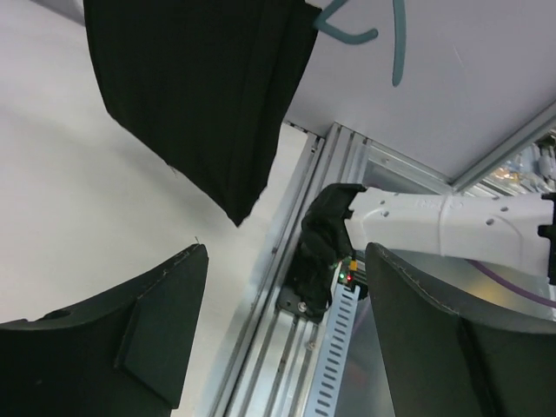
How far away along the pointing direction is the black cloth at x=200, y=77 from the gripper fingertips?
20.5 centimetres
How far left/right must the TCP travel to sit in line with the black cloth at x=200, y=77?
7.7 centimetres left
